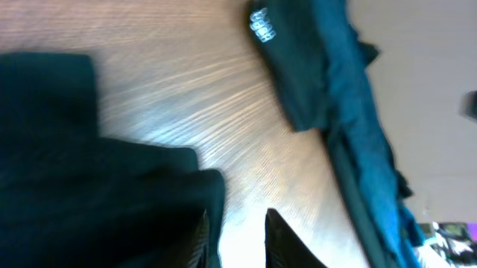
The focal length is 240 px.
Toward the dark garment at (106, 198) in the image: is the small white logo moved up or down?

Down.

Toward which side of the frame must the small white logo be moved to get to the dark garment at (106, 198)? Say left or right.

Left.

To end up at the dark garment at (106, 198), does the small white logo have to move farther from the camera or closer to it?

Closer.

